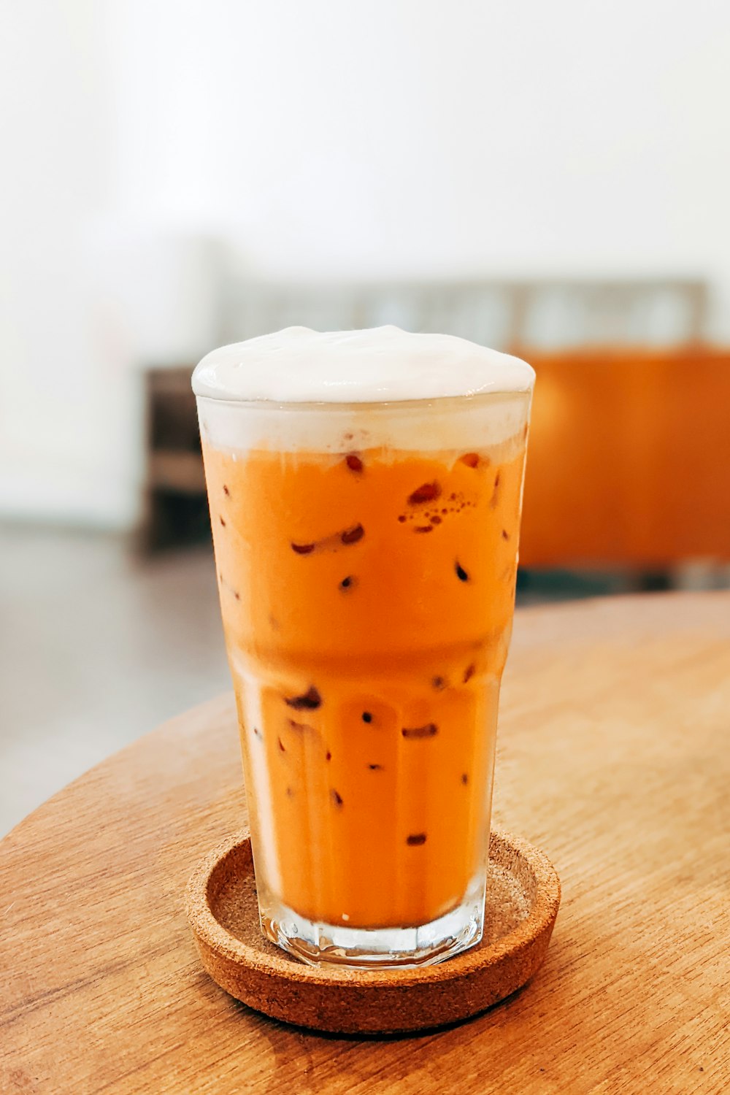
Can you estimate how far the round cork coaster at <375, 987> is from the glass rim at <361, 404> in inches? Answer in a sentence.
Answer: The 3D distance between the glass rim at <361, 404> and the round cork coaster at <375, 987> comes to 5.8 inches.
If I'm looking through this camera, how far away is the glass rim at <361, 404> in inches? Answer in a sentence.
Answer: In this image, the depth of the glass rim at <361, 404> is roughly 15.4 inches.
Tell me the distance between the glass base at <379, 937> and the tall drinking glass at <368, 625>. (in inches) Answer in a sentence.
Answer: The estimated distance from the tall drinking glass at <368, 625> to the glass base at <379, 937> is 3.5 inches.
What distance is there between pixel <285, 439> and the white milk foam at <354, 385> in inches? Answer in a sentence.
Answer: Measured in 3D, the distance from pixel <285, 439> to the white milk foam at <354, 385> is 0.9 inches.
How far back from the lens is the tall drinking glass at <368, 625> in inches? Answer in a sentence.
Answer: From the lens, the tall drinking glass at <368, 625> is about 16.2 inches away.
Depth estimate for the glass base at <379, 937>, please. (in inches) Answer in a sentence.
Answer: The depth of the glass base at <379, 937> is 17.1 inches.
